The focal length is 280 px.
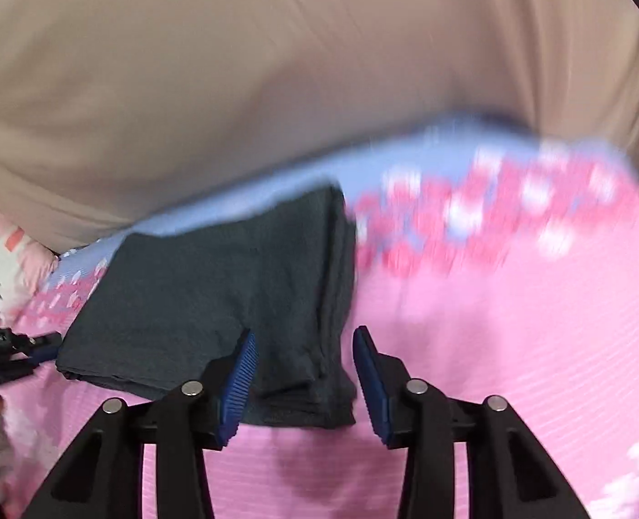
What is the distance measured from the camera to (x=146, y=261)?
0.28 meters

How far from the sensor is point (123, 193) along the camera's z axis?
1.043ft

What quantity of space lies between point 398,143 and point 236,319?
275mm

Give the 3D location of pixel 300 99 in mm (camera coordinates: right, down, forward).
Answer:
(-16, -151, 232)

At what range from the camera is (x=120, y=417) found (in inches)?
2.16

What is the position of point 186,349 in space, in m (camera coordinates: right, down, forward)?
(-0.095, 0.065, 0.177)

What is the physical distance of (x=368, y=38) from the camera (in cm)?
17.9

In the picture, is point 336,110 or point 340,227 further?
point 336,110

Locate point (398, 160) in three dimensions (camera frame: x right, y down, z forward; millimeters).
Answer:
(91, -114, 298)

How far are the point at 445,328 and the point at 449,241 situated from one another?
7.7 centimetres

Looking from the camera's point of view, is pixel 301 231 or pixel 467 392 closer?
pixel 467 392

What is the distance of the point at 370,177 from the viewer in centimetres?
29.3

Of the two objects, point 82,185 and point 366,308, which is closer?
point 366,308

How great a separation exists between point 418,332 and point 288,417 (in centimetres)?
10.0

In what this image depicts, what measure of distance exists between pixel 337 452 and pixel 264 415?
0.05 m

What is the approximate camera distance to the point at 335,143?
0.986ft

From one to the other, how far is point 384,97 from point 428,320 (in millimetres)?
216

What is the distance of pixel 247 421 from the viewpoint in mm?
159

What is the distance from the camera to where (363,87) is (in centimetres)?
23.0

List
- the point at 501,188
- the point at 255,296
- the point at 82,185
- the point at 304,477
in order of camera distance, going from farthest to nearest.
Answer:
the point at 82,185 > the point at 501,188 > the point at 255,296 > the point at 304,477

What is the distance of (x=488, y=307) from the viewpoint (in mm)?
168

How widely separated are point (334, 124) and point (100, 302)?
1.130 ft

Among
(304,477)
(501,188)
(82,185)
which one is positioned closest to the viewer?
(304,477)
